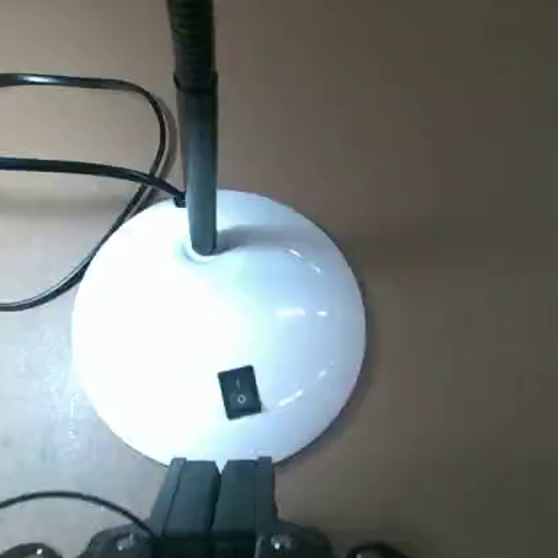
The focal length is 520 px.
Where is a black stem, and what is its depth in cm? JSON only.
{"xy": [200, 172], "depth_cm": 17.0}
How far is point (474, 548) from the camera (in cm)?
23.3
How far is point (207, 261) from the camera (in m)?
0.245
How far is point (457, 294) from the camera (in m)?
0.266
